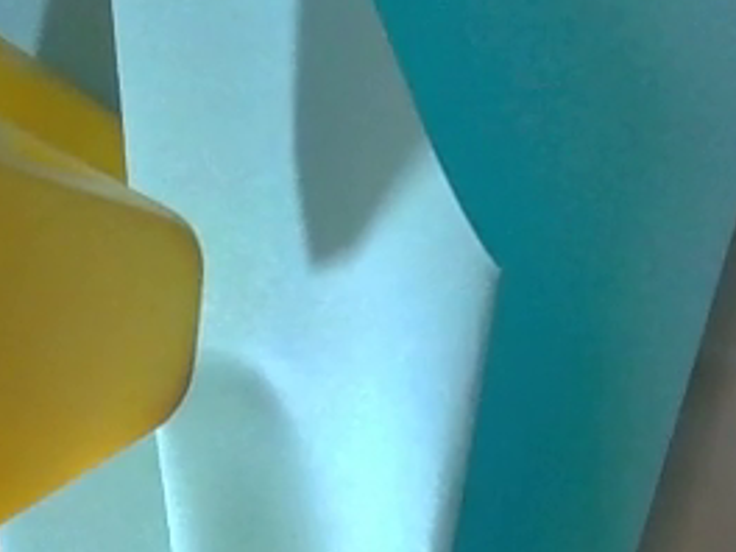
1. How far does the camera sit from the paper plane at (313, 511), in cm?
10.3
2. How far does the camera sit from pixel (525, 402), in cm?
9.0
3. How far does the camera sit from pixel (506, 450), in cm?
9.1
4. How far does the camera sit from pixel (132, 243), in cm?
7.7
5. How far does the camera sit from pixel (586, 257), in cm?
8.8
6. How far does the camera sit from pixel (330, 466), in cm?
10.2
